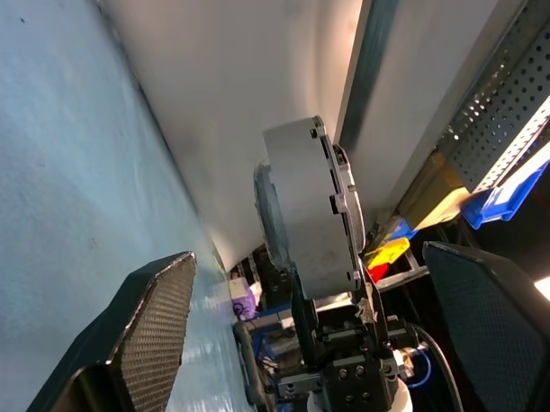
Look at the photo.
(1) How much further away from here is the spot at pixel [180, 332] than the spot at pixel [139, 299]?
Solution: 2.3 centimeters.
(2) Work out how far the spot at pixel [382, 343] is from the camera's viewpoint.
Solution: 19.7 centimeters.
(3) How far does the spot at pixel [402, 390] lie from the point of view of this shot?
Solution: 21.7 centimeters.
